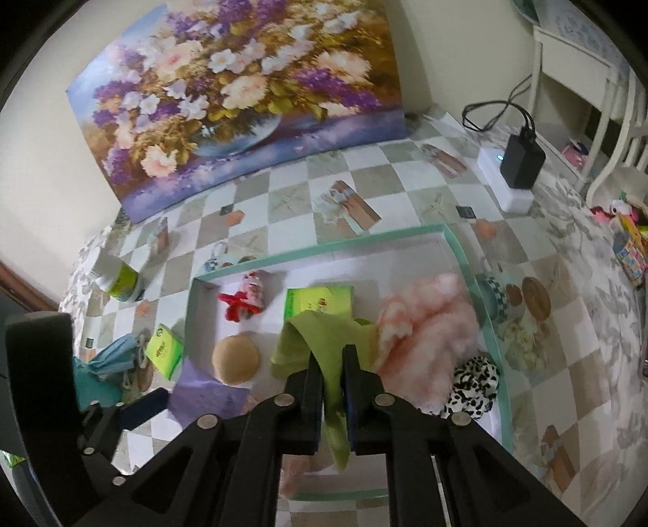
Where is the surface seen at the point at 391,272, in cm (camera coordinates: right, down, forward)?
(6.6, -1.4, 25.1)

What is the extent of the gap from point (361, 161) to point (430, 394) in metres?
0.332

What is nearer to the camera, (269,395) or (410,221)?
(269,395)

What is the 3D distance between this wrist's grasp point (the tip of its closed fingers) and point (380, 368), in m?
0.053

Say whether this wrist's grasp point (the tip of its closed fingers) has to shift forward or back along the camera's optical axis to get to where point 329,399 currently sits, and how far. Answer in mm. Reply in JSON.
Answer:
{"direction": "back", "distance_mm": 36}

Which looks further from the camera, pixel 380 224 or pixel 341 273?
pixel 380 224

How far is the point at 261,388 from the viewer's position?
0.222 metres

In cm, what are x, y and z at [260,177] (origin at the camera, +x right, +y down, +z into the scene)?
(-11.4, -18.2, 38.0)

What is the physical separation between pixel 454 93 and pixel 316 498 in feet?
2.201

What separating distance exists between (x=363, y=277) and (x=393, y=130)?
0.934 feet

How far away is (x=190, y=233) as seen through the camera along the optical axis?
0.356 meters

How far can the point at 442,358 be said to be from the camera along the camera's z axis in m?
0.159

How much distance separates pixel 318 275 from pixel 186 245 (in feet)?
0.765

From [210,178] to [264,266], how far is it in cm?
26.2

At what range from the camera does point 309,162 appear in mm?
373

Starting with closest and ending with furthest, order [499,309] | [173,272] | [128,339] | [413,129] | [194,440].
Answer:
[194,440] → [499,309] → [128,339] → [173,272] → [413,129]

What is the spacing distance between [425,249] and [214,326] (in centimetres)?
25.2

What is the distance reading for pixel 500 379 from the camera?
16.1 cm

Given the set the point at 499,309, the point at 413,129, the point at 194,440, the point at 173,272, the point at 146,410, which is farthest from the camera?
the point at 413,129

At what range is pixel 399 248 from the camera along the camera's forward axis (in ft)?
0.850

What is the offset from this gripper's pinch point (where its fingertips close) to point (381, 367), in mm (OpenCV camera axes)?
(36, 20, 34)

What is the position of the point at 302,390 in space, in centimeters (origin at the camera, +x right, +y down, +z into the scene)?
(-0.9, 3.9, 8.6)

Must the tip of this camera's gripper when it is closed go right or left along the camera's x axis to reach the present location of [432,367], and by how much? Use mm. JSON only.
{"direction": "right", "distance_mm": 71}

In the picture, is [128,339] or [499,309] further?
[128,339]

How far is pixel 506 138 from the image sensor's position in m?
0.338

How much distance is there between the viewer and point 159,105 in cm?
26.4

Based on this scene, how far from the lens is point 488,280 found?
228 mm
